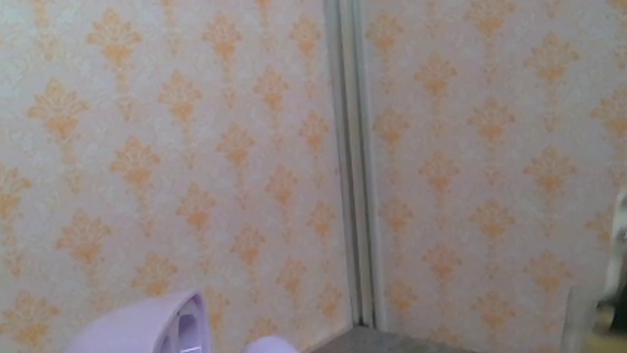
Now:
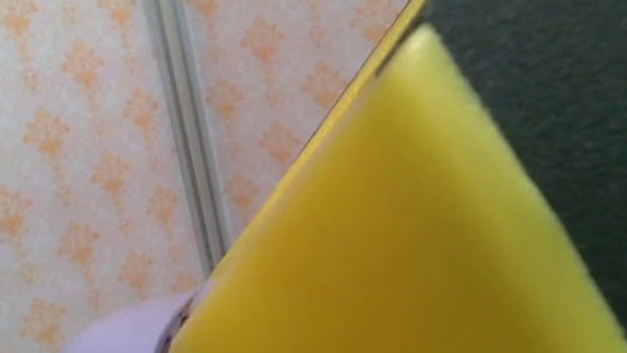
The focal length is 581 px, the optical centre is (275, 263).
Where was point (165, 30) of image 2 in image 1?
[344, 61]
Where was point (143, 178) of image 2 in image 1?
[308, 193]
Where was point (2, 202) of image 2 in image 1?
[194, 199]
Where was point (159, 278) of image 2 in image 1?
[310, 286]
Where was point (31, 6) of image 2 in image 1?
[237, 35]
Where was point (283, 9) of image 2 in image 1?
[458, 47]
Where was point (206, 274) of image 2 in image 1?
[352, 288]
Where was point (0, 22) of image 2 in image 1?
[212, 48]
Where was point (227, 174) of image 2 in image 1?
[383, 196]
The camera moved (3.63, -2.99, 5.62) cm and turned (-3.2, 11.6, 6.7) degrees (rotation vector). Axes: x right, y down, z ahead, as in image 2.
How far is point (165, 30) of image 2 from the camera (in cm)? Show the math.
In image 1: (344, 61)
Lens distortion: small
Corrected for the turn = (344, 61) rotated by (3.2, -11.6, -6.7) degrees = (200, 24)
Parallax in x = 200 - 165 = 35 px
Pixels from centre = 200 - 275 = -75 px
Depth = (focal length * move right - pixels from centre * move ahead) / parallax = (581 * 3.63 - (-75) * 5.62) / 35 = (2109.03 - (-421.5)) / 35 = 2530.53 / 35 = 72.3 cm
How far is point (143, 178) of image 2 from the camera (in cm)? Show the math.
In image 1: (308, 193)
Lens distortion: small
Corrected for the turn = (308, 193) rotated by (3.2, -11.6, -6.7) degrees = (179, 162)
Parallax in x = 179 - 143 = 36 px
Pixels from centre = 179 - 275 = -96 px
Depth = (focal length * move right - pixels from centre * move ahead) / parallax = (581 * 3.63 - (-96) * 5.62) / 36 = (2109.03 - (-539.52)) / 36 = 2648.55 / 36 = 73.6 cm
